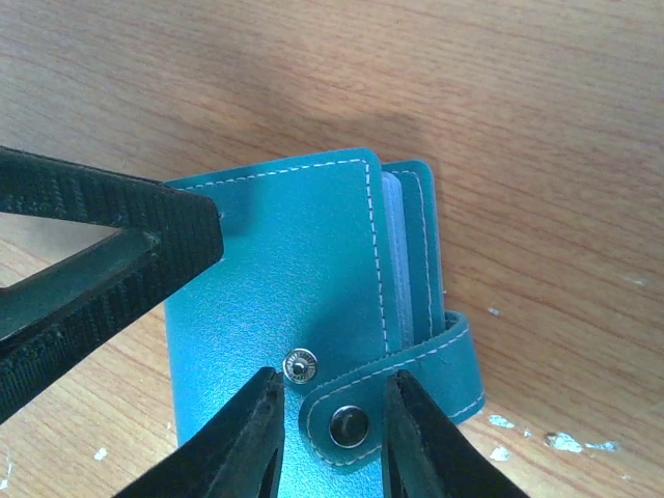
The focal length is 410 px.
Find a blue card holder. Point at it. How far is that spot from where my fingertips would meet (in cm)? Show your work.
Where the fingertips would meet: pixel (337, 385), depth ≈ 9.6 cm
Blue card holder: pixel (328, 270), depth ≈ 10.2 cm
Forward = object depth − fingertip depth = 10.2 − 9.6 = 0.6 cm
Right of the fingertips ≈ -0.2 cm
Down from the fingertips ≈ -2.7 cm
Straight-line distance = √(forward² + right² + down²) = √(0.6² + (-0.2)² + (-2.7)²) = 2.8 cm
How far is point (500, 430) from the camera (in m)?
0.108
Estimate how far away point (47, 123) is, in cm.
15.4
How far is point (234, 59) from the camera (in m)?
0.129
